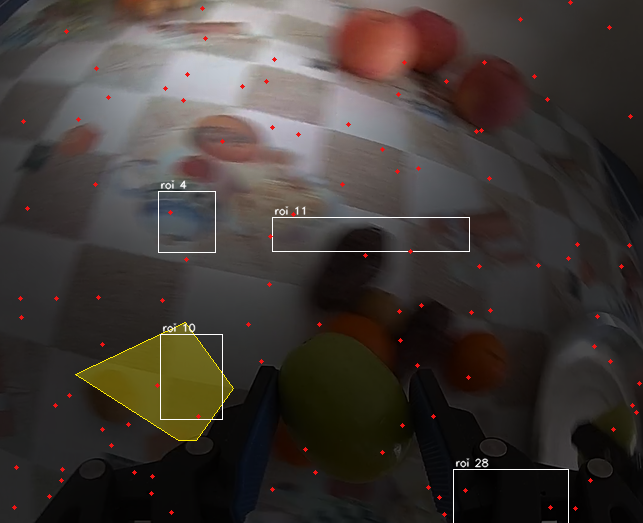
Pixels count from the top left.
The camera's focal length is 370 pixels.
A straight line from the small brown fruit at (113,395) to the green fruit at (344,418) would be 0.105 meters long.
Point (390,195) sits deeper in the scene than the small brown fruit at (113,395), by 0.116 meters.
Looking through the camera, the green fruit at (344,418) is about 0.101 meters away.
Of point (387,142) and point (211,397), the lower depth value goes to point (211,397).
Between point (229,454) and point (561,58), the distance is 0.583 meters.
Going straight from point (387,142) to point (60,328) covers 0.253 meters.
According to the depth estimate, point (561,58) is 0.386 meters from the camera.
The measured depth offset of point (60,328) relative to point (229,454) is 0.081 meters.
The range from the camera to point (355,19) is 0.274 meters.
